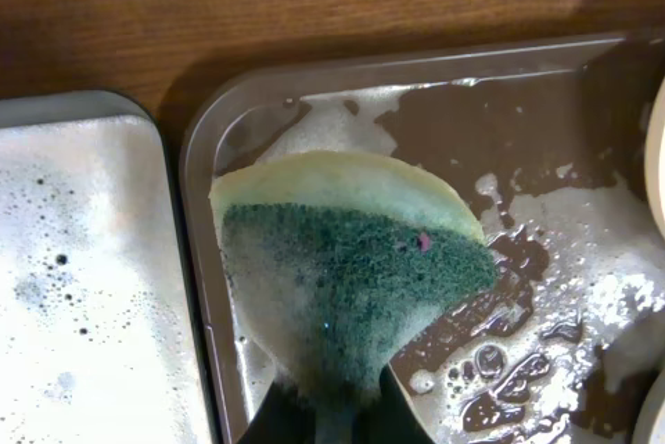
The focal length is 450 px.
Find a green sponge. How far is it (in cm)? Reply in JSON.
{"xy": [355, 253], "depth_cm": 7.6}
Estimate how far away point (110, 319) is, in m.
0.219
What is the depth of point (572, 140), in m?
0.242
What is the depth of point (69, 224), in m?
0.213
